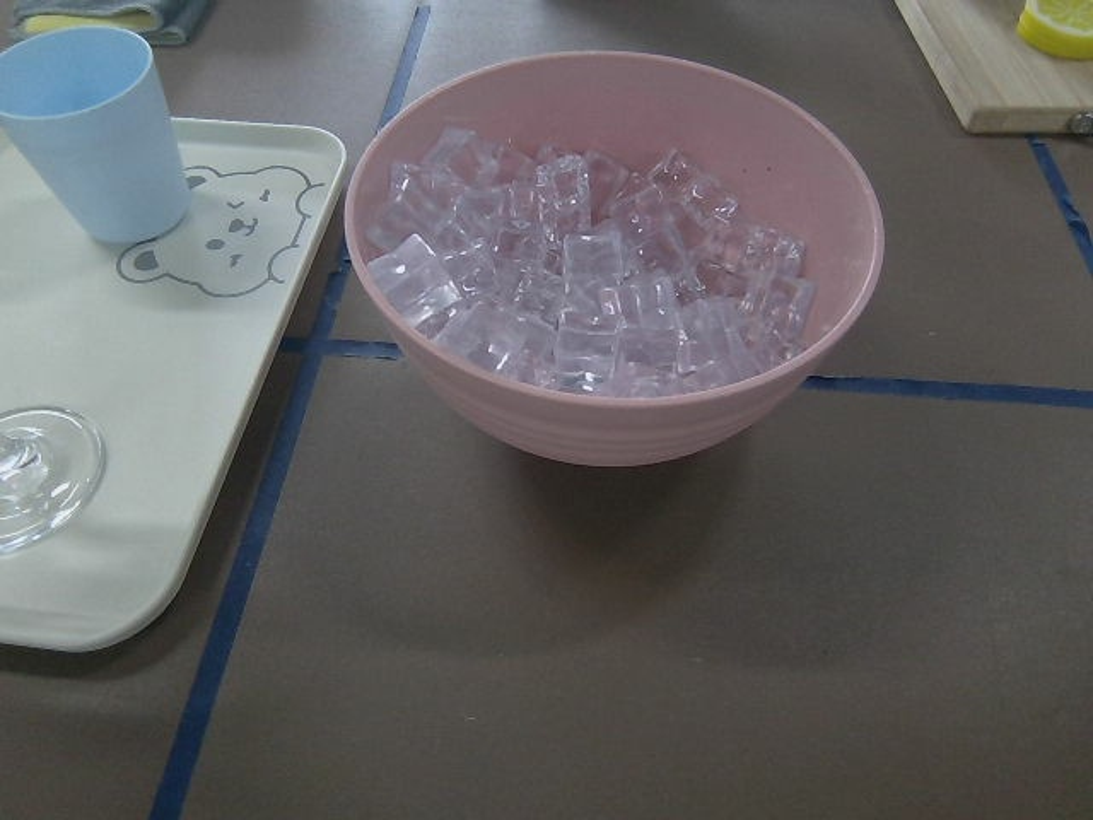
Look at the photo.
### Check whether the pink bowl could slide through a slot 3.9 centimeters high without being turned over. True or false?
false

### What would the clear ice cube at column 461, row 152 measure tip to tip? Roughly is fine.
approx. 3 centimeters

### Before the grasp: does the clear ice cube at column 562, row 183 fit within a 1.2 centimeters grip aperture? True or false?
false

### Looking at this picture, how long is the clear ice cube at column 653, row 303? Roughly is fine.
approx. 3 centimeters

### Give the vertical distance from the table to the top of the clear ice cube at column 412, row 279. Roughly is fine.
approx. 10 centimeters

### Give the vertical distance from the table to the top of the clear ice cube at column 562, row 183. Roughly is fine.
approx. 6 centimeters

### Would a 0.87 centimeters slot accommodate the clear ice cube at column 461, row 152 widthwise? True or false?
false

